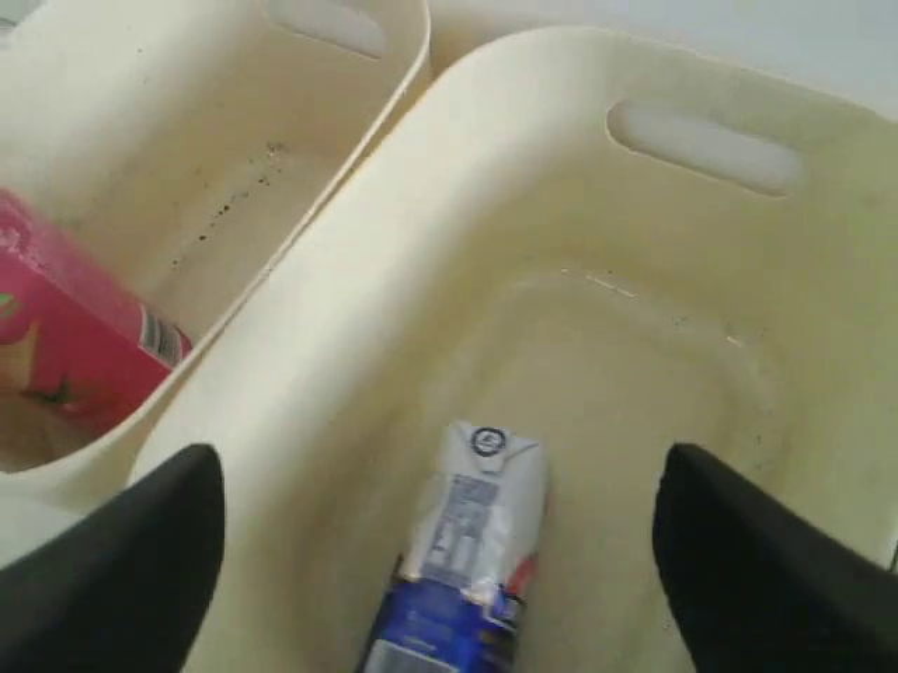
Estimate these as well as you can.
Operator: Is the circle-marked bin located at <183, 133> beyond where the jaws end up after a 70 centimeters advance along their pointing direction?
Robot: no
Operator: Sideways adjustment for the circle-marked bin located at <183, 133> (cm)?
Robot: left: 14.3 centimeters
